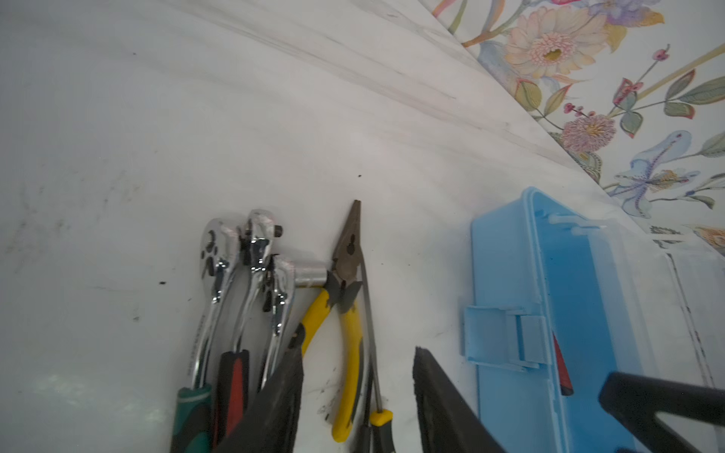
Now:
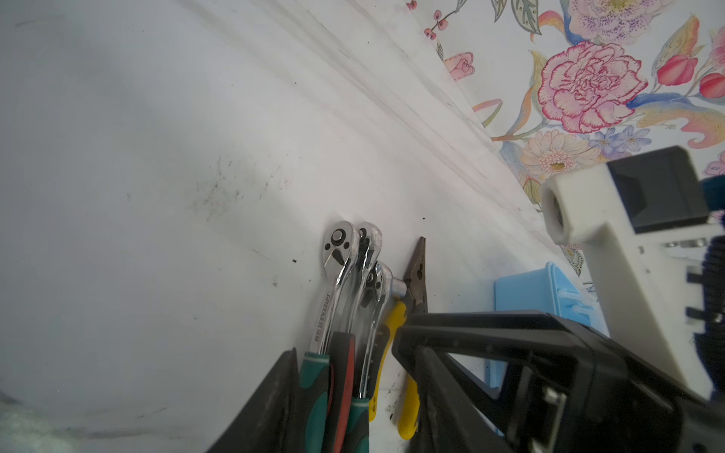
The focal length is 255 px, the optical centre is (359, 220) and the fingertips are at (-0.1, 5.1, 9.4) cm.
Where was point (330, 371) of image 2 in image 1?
[210, 405]
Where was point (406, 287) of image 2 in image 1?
[329, 270]
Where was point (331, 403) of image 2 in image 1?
[216, 439]
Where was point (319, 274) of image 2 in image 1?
[200, 289]
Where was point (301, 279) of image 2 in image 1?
[177, 301]
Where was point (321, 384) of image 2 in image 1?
[196, 425]
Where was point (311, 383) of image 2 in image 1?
[180, 429]
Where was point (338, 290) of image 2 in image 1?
[218, 306]
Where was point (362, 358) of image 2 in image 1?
[260, 375]
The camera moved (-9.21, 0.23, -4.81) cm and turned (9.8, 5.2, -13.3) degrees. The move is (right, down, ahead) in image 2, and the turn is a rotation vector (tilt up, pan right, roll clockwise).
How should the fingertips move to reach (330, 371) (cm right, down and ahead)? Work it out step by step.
Match in image 1: (210, 405)
Lens distortion: small
Corrected for the turn = (210, 405) rotated by (-9.8, -5.2, 13.3) degrees = (96, 445)
Shift in x = 96 - 330 = -234 px
Pixels from centre = 96 - 359 = -263 px
Depth = (focal length * move right - pixels from centre * move ahead) / shift = (255 * (-9.21) - (-263) * (-4.81)) / (-234) = (-2348.55 - 1265.03) / (-234) = -3613.58 / (-234) = 15.4 cm
Right of the camera ≈ -1.7 cm
Down from the camera ≈ 8.5 cm
Offset = (right, down, depth) - fingertips = (-1.7, 8.5, 15.4) - (-0.1, 5.1, 9.4) = (-1.6, 3.4, 6.0) cm
Is that point where the fingertips would close? no
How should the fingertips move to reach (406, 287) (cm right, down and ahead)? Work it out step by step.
Match in image 1: (329, 270)
Lens distortion: small
Corrected for the turn = (329, 270) rotated by (-9.8, -5.2, 13.3) degrees = (287, 306)
Shift in x = 287 - 406 = -119 px
Pixels from centre = 287 - 359 = -72 px
Depth = (focal length * move right - pixels from centre * move ahead) / shift = (255 * (-9.21) - (-72) * (-4.81)) / (-119) = (-2348.55 - 346.32) / (-119) = -2694.87 / (-119) = 22.6 cm
Right of the camera ≈ 4.3 cm
Down from the camera ≈ 5.6 cm
Offset = (right, down, depth) - fingertips = (4.3, 5.6, 22.6) - (-0.1, 5.1, 9.4) = (4.4, 0.5, 13.2) cm
Is that point where the fingertips would close? no
